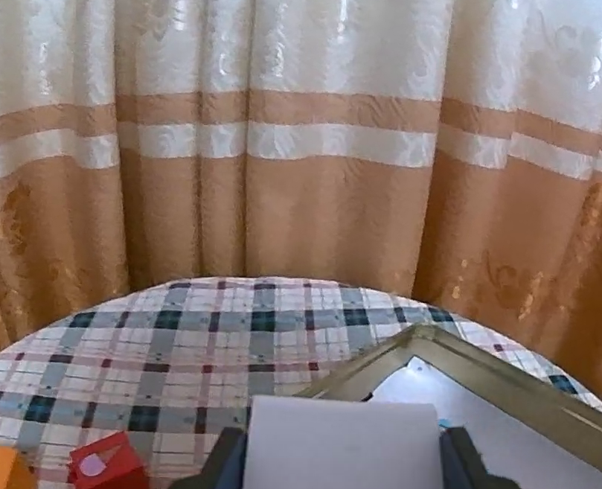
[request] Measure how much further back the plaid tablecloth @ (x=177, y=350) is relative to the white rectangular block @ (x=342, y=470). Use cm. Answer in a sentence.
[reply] It's 25 cm farther away.
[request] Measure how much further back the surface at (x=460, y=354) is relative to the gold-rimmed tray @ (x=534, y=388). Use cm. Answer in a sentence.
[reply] It's 4 cm farther away.
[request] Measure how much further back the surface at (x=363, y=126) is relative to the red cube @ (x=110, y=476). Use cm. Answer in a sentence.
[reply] It's 22 cm farther away.
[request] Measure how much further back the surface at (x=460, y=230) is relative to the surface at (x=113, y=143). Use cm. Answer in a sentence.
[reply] It's 7 cm farther away.
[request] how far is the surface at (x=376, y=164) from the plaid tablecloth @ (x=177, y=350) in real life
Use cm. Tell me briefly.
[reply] About 25 cm apart.
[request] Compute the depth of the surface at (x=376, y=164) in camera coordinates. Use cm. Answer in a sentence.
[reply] The surface at (x=376, y=164) sits about 44 cm away.
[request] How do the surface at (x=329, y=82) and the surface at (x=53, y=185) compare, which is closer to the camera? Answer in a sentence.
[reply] The surface at (x=329, y=82) is closer.
